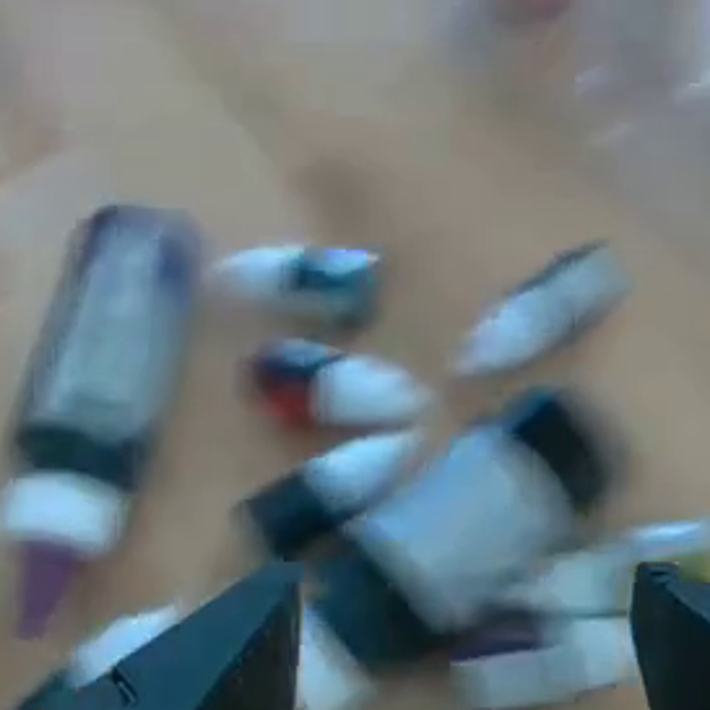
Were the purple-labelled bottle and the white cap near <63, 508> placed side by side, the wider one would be the purple-labelled bottle.
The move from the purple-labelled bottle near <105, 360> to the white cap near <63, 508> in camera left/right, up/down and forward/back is 1cm left, 4cm down and 1cm back.
